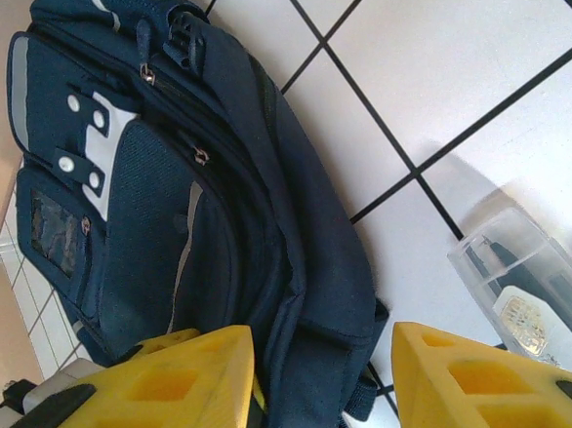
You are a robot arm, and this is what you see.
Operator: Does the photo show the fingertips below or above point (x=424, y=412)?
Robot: above
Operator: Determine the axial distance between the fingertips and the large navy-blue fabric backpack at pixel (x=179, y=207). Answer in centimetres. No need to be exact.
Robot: 19 cm
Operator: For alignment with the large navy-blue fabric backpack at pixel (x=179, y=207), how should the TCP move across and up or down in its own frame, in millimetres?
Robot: 104 mm left, 62 mm down
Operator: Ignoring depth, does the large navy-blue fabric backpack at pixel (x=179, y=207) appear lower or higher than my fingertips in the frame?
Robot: higher
